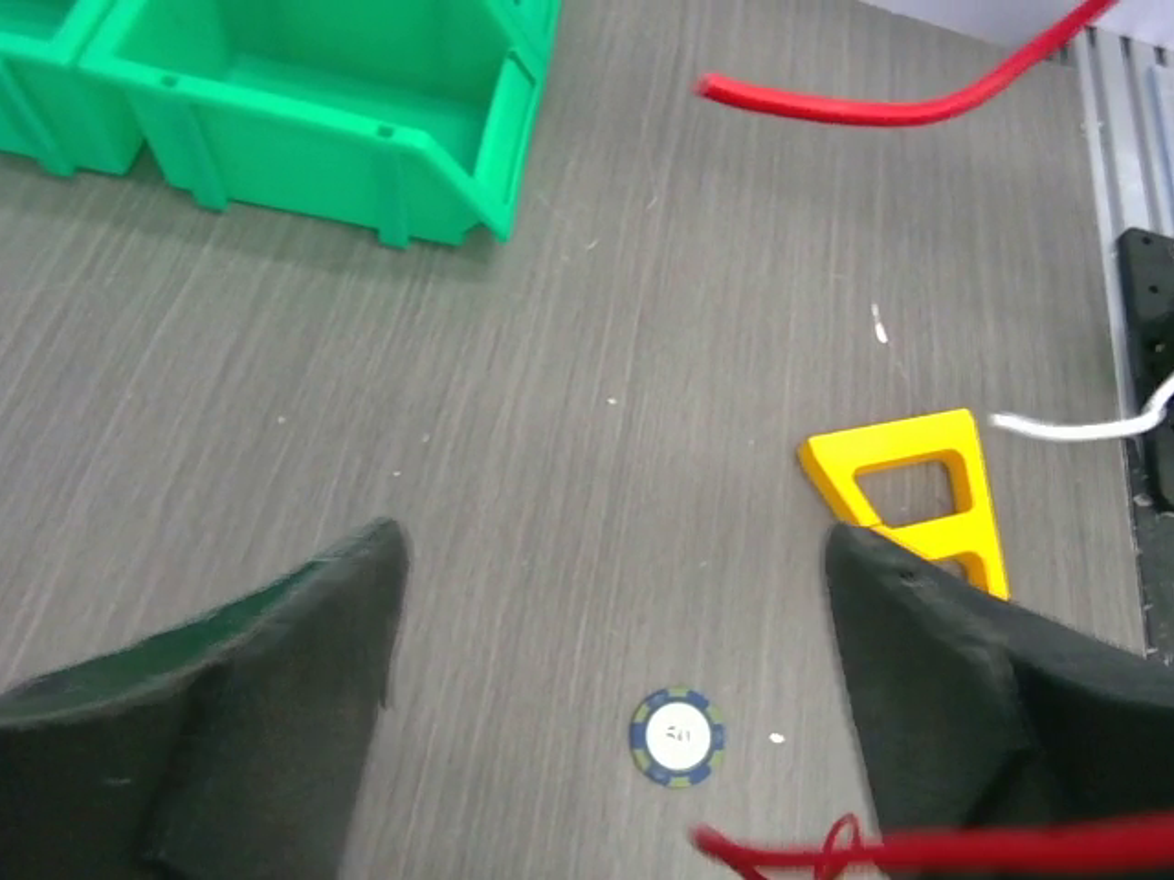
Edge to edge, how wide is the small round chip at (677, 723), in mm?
Roughly 41mm
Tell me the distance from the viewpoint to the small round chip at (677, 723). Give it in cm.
Roughly 33.5cm
